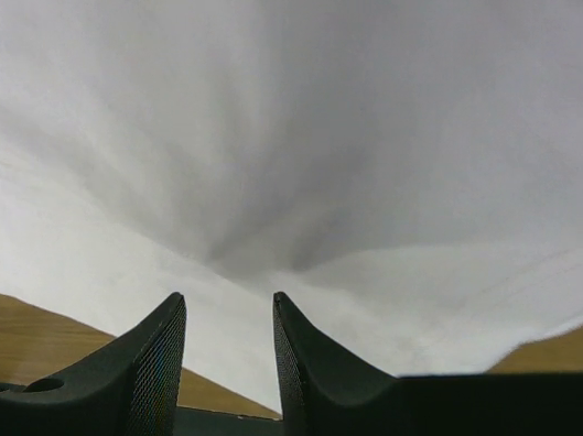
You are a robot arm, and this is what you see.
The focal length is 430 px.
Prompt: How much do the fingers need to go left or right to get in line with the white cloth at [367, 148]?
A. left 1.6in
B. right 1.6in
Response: B

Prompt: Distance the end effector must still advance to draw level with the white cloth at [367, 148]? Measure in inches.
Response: 0.7in.

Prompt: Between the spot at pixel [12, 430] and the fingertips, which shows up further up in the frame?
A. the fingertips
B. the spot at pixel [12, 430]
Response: A

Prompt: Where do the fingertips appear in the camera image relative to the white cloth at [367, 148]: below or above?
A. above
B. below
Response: B

